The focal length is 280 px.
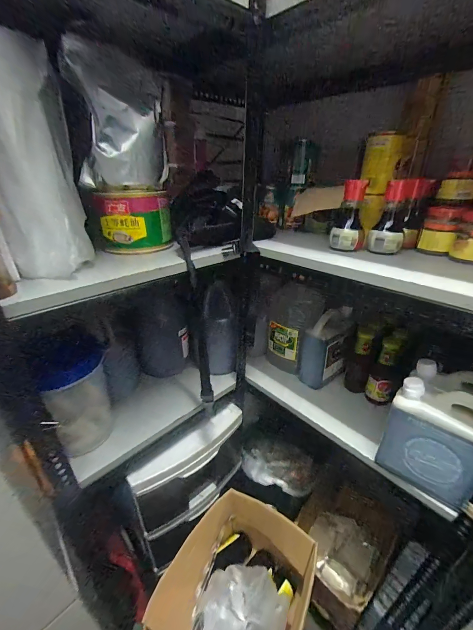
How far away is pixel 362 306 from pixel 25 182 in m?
0.737

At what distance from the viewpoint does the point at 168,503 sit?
0.752m

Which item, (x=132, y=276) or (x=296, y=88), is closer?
(x=132, y=276)

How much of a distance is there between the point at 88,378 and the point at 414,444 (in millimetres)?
633

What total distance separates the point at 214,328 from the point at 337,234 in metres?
0.387

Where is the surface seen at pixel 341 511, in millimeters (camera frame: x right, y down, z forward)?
(402, 755, 1076)

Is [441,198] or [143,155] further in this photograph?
[441,198]

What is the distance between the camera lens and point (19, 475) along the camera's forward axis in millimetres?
461

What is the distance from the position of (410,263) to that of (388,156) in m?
0.222

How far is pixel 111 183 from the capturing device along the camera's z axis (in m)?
0.511

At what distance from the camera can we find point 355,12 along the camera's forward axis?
0.548 metres

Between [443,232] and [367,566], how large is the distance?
1.129 meters

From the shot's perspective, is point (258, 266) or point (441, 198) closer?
point (441, 198)

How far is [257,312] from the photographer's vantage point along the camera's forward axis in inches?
31.53

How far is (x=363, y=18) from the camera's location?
0.555m

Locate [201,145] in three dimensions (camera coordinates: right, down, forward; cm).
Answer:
(-9.3, -44.4, 73.5)

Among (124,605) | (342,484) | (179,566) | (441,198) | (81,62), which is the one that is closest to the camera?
(81,62)

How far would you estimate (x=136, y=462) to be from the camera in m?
0.666

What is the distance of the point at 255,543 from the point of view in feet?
2.877

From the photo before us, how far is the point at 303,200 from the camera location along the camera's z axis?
752 millimetres

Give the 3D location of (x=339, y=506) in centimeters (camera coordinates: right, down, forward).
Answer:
(39.8, 74.1, 108.5)

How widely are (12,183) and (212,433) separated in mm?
655

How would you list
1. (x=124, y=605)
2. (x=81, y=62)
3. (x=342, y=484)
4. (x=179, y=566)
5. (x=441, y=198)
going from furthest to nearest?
(x=342, y=484) → (x=124, y=605) → (x=179, y=566) → (x=441, y=198) → (x=81, y=62)
